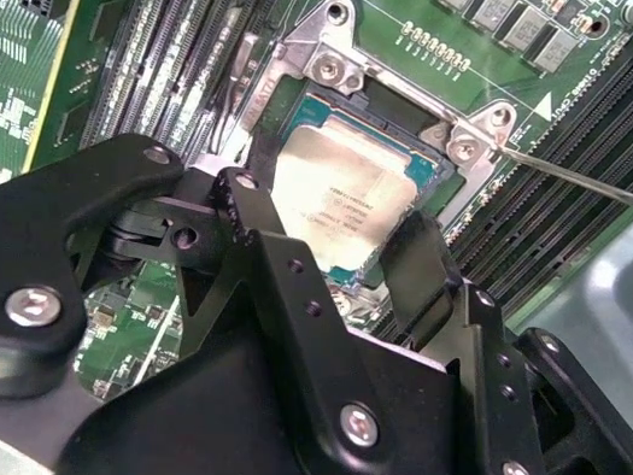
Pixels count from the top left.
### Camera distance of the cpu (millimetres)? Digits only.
146

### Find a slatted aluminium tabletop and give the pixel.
slatted aluminium tabletop not found

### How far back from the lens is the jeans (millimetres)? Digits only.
no jeans in view

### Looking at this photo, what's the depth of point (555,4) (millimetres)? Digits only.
122

